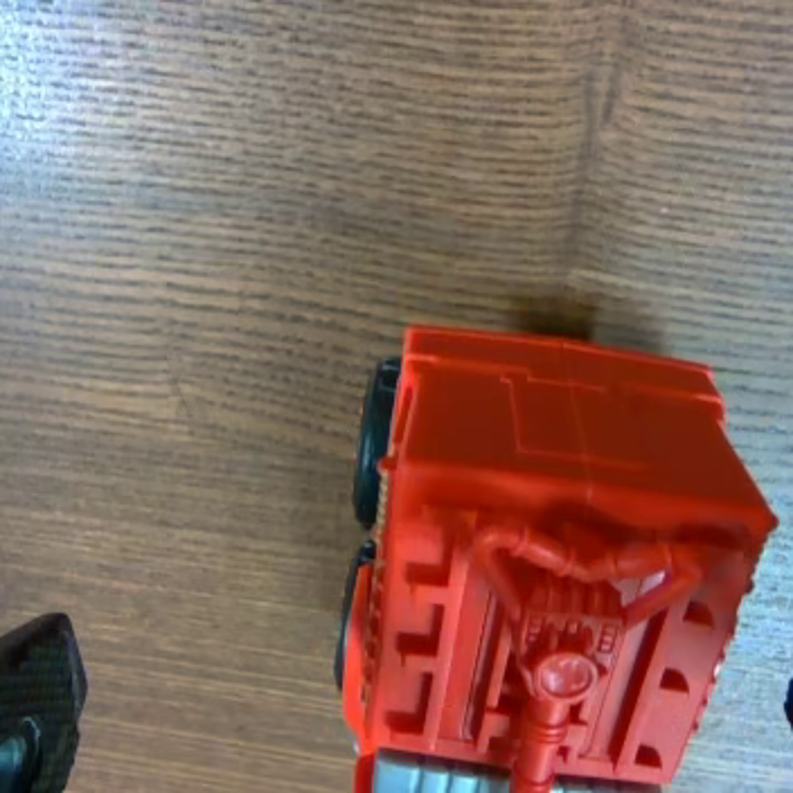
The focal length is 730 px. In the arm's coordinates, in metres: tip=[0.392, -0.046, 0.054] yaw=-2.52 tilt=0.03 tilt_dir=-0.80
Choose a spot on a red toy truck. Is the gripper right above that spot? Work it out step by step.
Red toy truck: at (568, 519)
Spot straight below the gripper: (446, 653)
Offset right in the image ≈ 0.014 m
Offset up in the image ≈ 0.022 m
Image right, in the arm's axes = (cos(yaw), sin(yaw)) = (cos(-2.52), sin(-2.52)) = (-0.813, -0.582)
Image up, in the arm's axes = (-sin(yaw), cos(yaw)) = (0.582, -0.813)
Move = offset right · image right + offset up · image up = 0.014 · (-0.813, -0.582) + 0.022 · (0.582, -0.813) = (0.001, -0.026) m
Goal = tip + move = (0.392, -0.046) + (0.001, -0.026) = (0.393, -0.072) m
Length of the move = √(0.001² + (-0.026)²) = 0.026 m
Lined up (within 0.02 m)? 0.026 ≥ 0.02, so no
